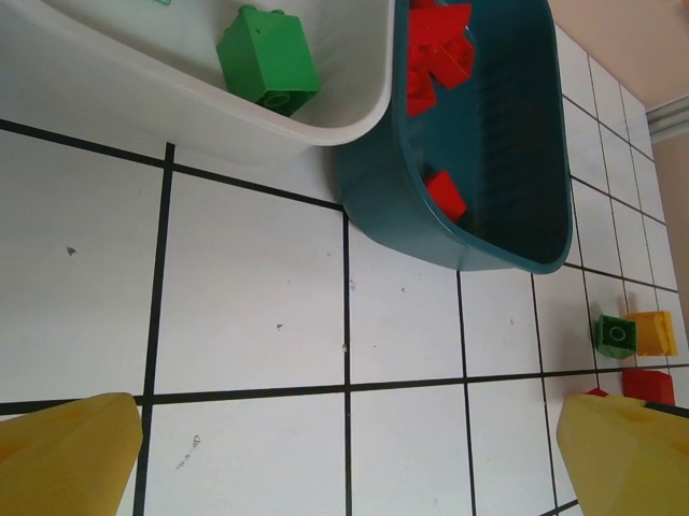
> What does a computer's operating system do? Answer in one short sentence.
It manages the computer's hardware and lets other programs run.
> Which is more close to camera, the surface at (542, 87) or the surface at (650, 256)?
The surface at (542, 87).
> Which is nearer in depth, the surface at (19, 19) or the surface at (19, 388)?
The surface at (19, 19).
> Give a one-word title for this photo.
Bricks
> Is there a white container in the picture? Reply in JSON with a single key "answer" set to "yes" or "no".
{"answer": "yes"}
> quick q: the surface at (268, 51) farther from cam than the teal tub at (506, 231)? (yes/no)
No.
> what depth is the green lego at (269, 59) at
About 7.5 in.
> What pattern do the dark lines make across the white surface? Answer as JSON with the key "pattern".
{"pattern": "grid"}
